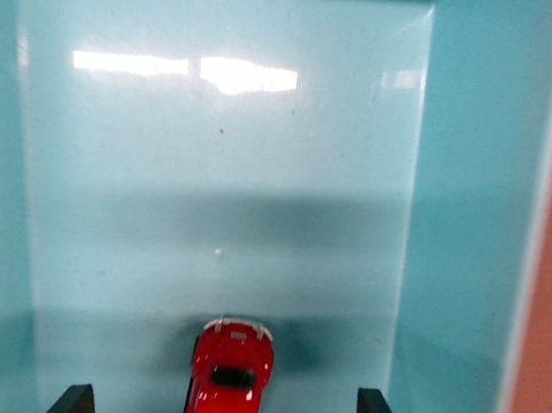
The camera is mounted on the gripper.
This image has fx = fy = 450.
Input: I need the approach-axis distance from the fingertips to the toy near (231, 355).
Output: ~0.071 m
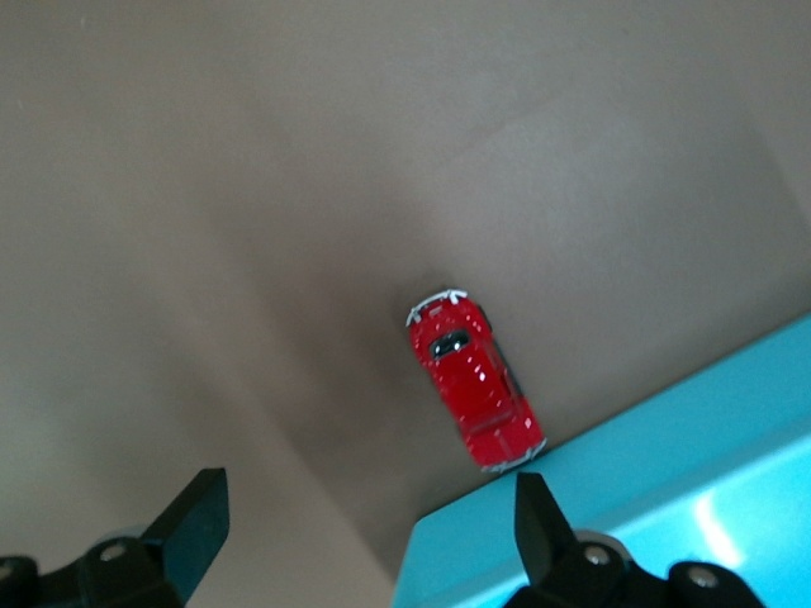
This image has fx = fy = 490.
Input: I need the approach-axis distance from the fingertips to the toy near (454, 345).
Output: ~0.113 m
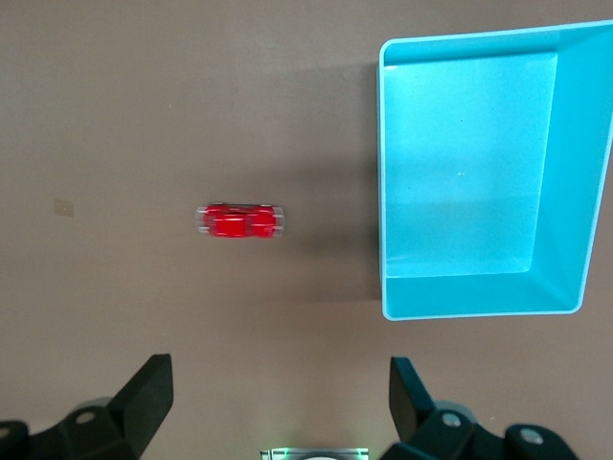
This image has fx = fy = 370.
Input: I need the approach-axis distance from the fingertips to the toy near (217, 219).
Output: ~0.343 m
